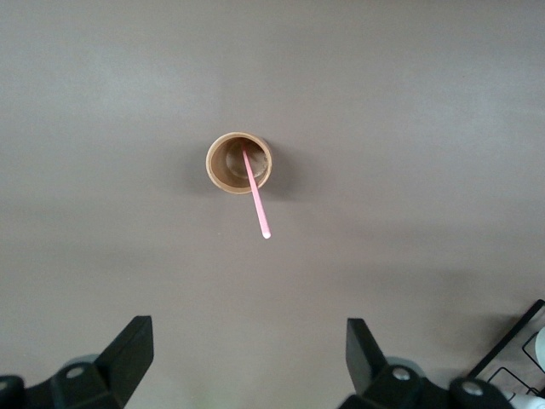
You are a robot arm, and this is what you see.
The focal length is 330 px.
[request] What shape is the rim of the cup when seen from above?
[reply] Round, like a circle
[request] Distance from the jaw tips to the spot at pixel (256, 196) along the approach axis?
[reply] About 9.5 inches, forward only.
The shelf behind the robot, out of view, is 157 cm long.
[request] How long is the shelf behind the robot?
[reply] 157 cm
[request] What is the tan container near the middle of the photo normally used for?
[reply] It is a cup, normally used for holding drinks or small items.
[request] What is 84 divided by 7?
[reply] 12
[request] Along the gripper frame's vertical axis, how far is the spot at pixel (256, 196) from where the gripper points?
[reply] Looks like 1.7 inches up.
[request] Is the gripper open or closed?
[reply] The gripper is open, with a wide gap between its two black fingers.
